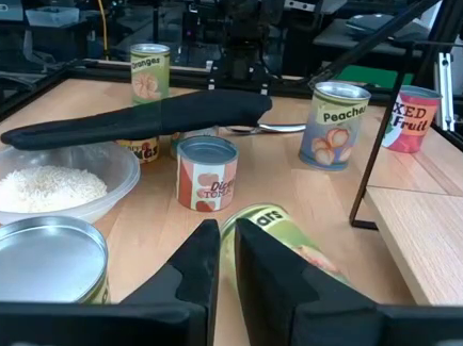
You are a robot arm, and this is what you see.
(1) If the silver-topped can at column 339, row 98 is tapped gently on its right side as the camera sees it, so it shifts a bit, are the tomato can at column 206, row 152 and the silver-topped can at column 339, row 98 further apart or closer together afterwards?
Solution: closer together
(2) To push the green can at column 149, row 55 away from the silver-topped can at column 339, row 98, should I put my hand on the left or right side of the green can at column 149, row 55, as seen from the camera?
Solution: right
